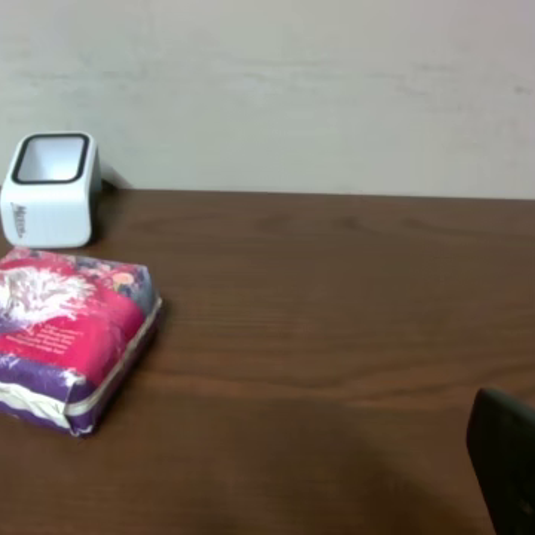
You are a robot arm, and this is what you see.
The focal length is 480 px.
**Question:** On which side of the pack seen at (x=34, y=335) do the gripper's jaws appear in the photo, left or right? Answer in JSON.
**Answer:** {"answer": "right"}

**Question:** Destination is the pack seen at (x=34, y=335). Moving the scanner seen at (x=51, y=189) there: closer to the camera or farther from the camera? Answer in JSON.
**Answer:** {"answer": "closer"}

**Question:** To get the scanner seen at (x=51, y=189) onto the pack seen at (x=34, y=335), is the required image direction down or up? Answer in JSON.
**Answer:** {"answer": "down"}

**Question:** Would the scanner seen at (x=51, y=189) need to move right to be level horizontally with the gripper, the gripper staying put? Answer in JSON.
**Answer:** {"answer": true}

